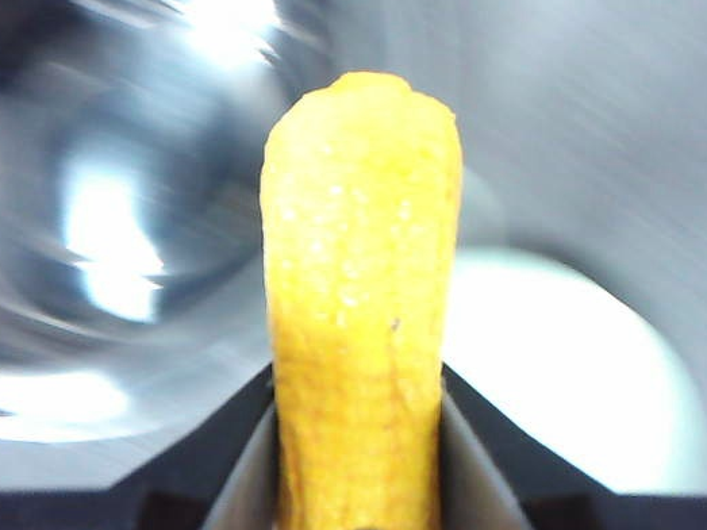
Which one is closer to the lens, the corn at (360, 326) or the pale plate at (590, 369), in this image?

the corn

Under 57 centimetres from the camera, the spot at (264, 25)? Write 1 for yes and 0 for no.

1

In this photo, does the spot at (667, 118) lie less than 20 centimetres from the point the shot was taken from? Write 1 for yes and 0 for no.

0

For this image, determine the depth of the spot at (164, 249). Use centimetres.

about 31.0 centimetres

